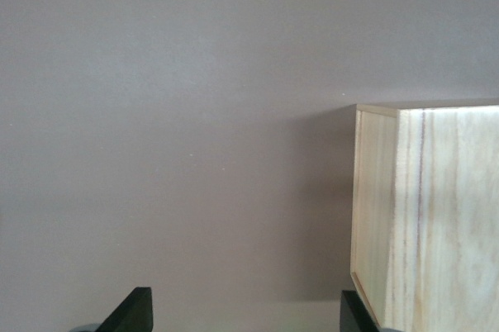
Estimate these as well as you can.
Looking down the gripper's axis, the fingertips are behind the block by 255 mm.
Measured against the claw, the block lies right.
